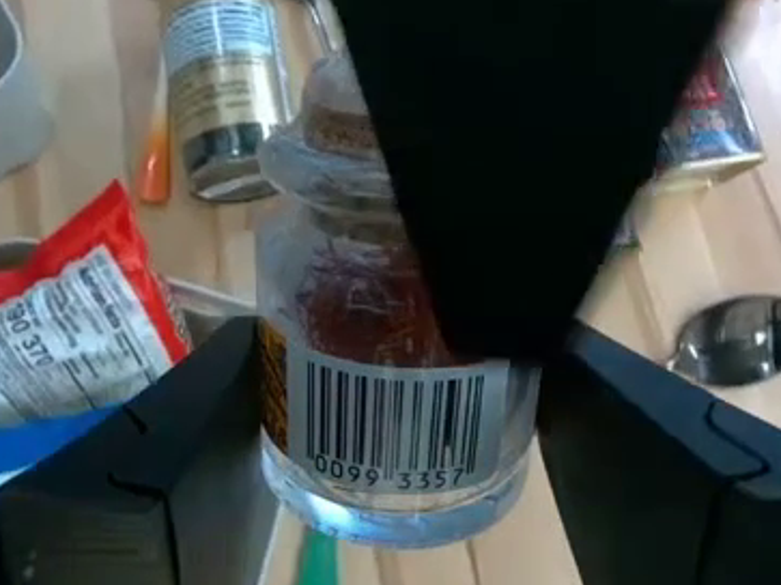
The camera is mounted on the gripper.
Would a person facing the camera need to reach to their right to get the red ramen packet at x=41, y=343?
yes

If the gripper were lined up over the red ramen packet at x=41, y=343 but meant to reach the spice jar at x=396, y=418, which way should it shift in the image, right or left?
right

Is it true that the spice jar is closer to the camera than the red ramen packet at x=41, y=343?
yes

